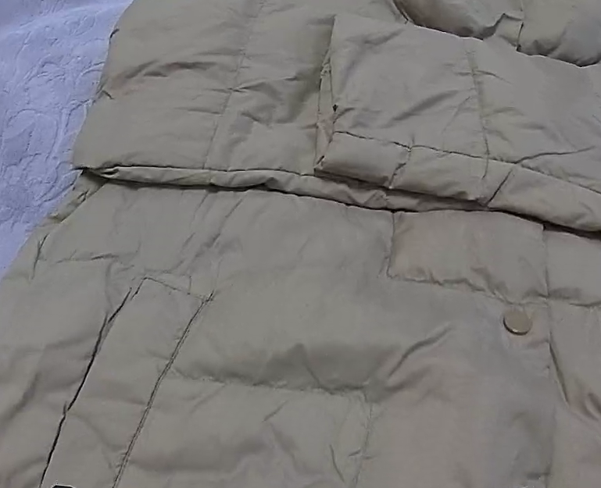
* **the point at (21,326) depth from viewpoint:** 22.4 cm.
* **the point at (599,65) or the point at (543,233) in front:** The point at (543,233).
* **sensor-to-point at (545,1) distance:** 33.5 cm.
